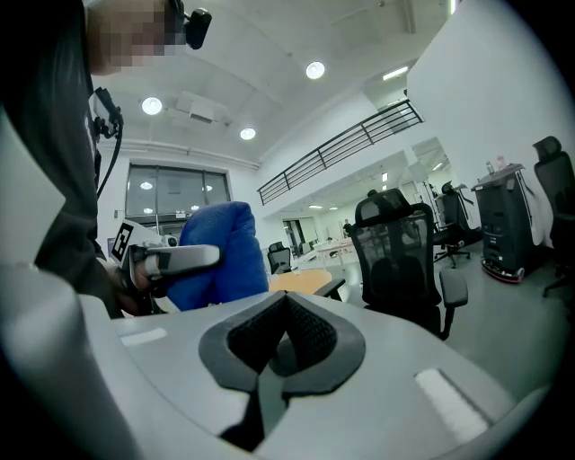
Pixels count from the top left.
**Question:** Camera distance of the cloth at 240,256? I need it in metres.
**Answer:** 0.16

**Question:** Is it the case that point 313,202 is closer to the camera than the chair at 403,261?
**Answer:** no

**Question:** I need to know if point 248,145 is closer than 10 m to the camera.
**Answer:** yes

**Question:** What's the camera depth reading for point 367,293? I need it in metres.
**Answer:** 0.76

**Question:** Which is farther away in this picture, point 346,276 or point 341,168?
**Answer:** point 341,168

